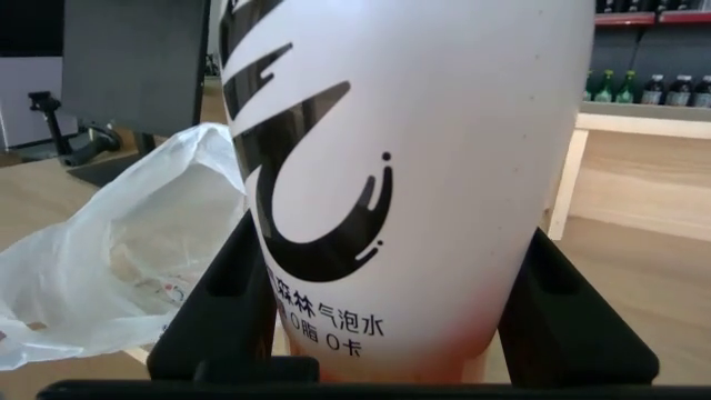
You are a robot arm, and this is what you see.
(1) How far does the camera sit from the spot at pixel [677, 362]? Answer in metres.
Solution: About 0.308 m.
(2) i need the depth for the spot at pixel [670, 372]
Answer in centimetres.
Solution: About 29.8 cm.
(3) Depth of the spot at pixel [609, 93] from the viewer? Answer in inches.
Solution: About 67.4 in.
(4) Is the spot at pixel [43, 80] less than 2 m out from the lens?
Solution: Yes.
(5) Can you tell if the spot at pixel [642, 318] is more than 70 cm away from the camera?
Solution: No.
